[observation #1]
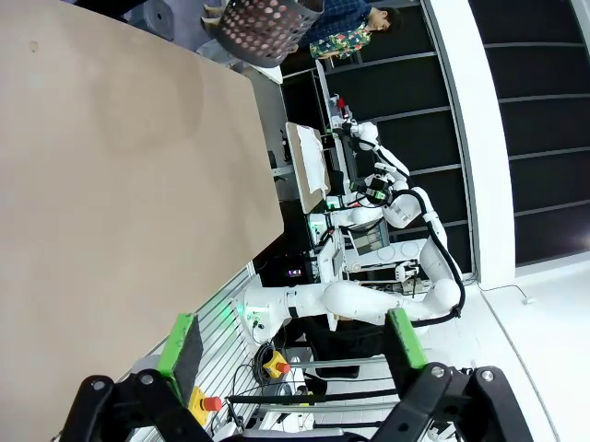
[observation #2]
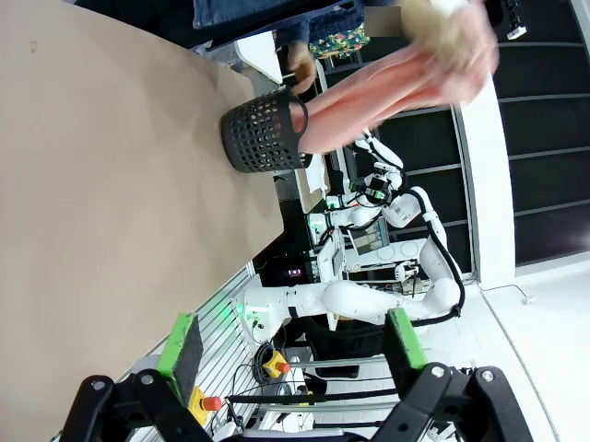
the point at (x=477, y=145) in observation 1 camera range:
12.5ft
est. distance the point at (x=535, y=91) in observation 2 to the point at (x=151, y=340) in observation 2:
16.2ft
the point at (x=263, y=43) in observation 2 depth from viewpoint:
4.6ft
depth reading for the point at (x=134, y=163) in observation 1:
1.7ft
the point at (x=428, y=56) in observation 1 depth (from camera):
12.6ft
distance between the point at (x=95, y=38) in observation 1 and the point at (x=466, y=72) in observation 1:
14.4ft
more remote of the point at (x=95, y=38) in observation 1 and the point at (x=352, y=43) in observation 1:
the point at (x=352, y=43) in observation 1
